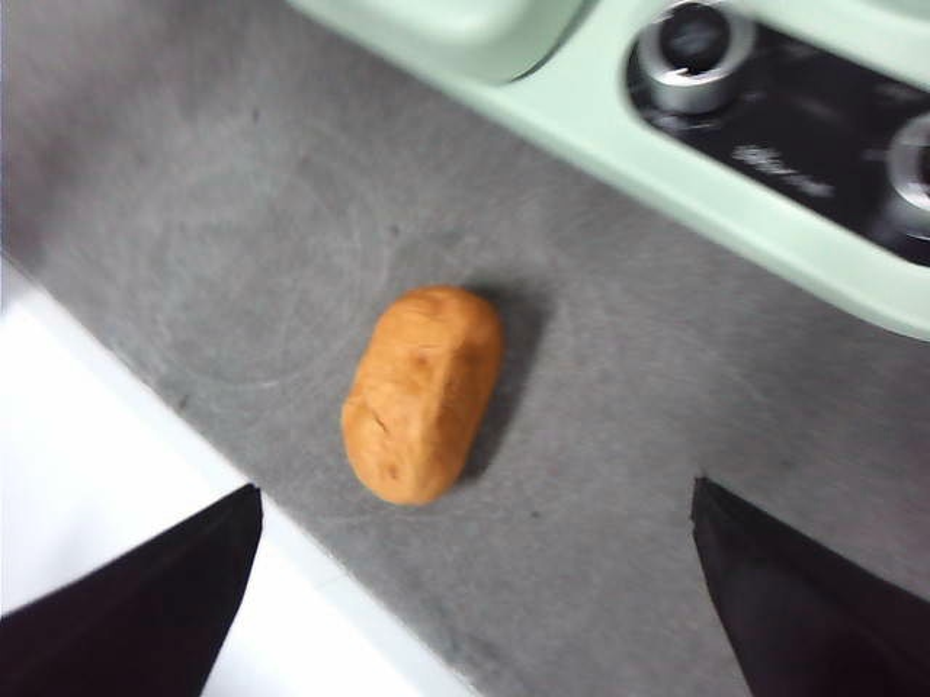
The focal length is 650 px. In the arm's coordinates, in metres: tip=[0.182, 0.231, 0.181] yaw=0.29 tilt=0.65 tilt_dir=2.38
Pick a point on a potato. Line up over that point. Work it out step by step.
Potato: at (422, 397)
Where the gripper would land: (612, 484)
Error right in the picture ~ -0.063 m
Error up in the picture ~ 0.032 m
Picture right, in the arm's axes = (cos(yaw), sin(yaw)) = (cos(0.29), sin(0.29)) = (0.958, 0.286)
Picture up, in the arm's axes = (-sin(yaw), cos(yaw)) = (-0.286, 0.958)
Move = error right * picture right + error up * picture up = -0.063 * (0.958, 0.286) + 0.032 * (-0.286, 0.958) = (-0.070, 0.013) m
Goal = tip + move = (0.182, 0.231) + (-0.070, 0.013) = (0.112, 0.244) m
Length of the move = sqrt((-0.070)**2 + 0.013**2) = 0.071 m
Lined up to begin with (within 0.02 m)? 0.071 >= 0.02, so no
